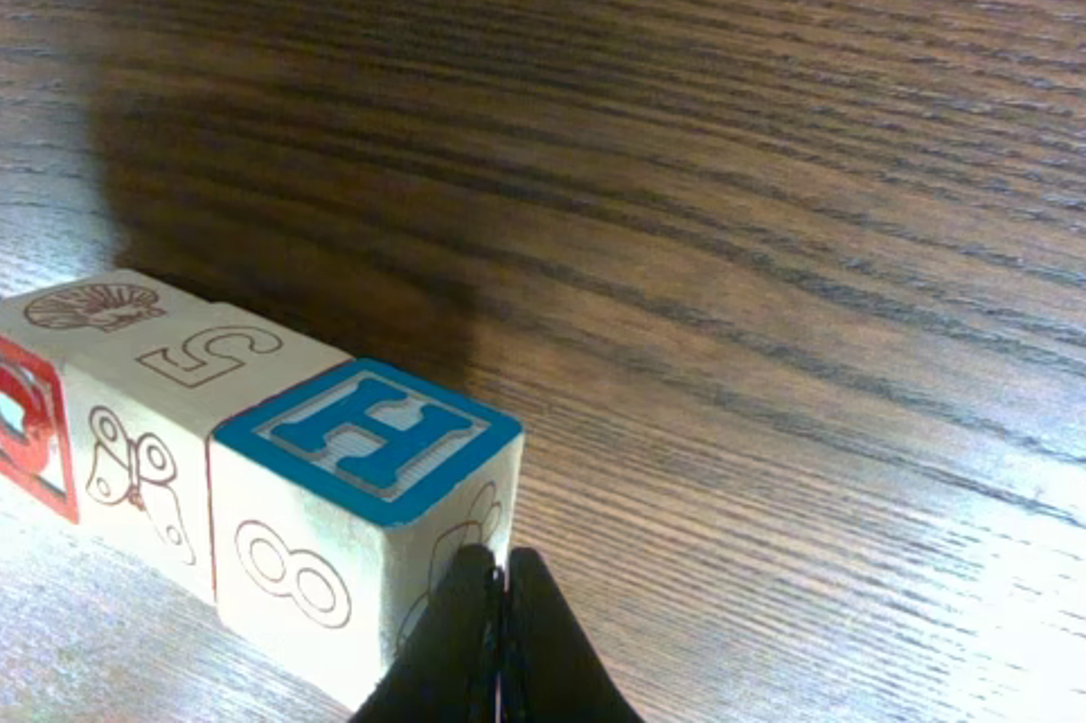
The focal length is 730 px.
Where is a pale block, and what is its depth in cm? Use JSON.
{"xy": [368, 465], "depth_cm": 8.9}
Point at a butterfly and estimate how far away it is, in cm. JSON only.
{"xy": [131, 476], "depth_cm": 10.1}
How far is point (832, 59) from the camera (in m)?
0.090
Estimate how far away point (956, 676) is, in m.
0.112
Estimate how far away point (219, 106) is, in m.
0.122
